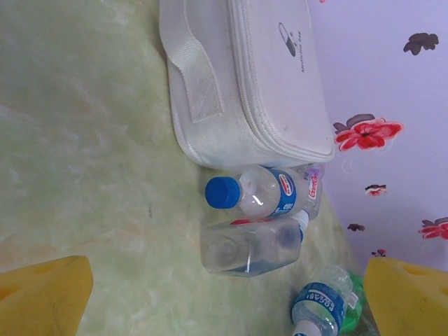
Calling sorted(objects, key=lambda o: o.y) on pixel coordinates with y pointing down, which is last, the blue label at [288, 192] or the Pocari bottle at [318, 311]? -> the Pocari bottle
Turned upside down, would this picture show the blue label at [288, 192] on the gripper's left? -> yes
